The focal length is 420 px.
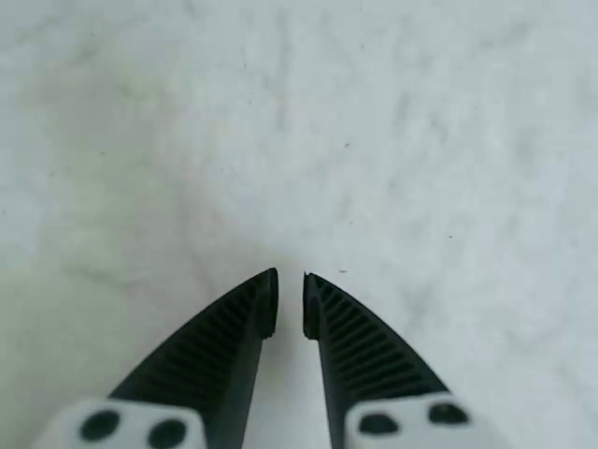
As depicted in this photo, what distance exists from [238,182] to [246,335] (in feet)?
0.243

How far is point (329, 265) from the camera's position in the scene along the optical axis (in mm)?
165

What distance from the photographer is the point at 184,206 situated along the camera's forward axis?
6.47 inches

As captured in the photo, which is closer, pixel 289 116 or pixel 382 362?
pixel 382 362

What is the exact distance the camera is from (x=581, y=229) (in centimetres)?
17.2

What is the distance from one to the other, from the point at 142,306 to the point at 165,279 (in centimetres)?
1.3

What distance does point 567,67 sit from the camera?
0.573ft

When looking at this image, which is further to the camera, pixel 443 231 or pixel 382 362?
pixel 443 231

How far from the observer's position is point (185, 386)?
8.7 cm

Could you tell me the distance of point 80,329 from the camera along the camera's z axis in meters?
0.155

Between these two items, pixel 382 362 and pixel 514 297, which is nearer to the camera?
pixel 382 362

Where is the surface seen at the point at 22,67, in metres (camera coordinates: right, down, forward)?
(-0.107, -0.059, 0.159)

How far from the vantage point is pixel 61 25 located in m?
0.161

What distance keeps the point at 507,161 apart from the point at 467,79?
0.037 m

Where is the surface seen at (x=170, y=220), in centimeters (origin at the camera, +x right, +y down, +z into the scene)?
(-5.2, -0.2, 16.3)

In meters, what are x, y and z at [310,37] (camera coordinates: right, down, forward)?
(0.002, -0.075, 0.170)

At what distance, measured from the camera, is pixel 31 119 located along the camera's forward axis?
159 millimetres

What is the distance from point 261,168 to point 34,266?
0.299ft

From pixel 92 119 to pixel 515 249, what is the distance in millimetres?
174

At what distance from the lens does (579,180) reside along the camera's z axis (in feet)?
0.567
